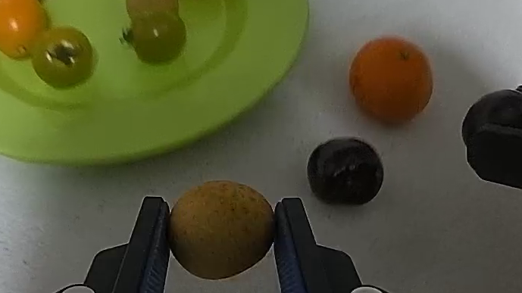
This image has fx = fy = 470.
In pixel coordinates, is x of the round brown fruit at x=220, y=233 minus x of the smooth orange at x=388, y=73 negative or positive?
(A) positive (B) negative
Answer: B
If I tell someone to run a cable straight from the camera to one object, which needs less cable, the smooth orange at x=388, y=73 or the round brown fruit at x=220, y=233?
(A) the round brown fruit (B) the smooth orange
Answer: A
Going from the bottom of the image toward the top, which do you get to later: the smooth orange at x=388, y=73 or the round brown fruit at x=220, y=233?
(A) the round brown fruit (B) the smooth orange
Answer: B
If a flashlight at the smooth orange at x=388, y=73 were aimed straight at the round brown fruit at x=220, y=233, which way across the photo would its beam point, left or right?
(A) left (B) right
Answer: A
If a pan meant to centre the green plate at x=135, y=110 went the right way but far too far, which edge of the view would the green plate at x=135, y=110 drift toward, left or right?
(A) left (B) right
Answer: B
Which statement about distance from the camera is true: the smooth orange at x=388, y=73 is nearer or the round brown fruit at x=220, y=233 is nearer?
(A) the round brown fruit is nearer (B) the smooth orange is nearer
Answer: A
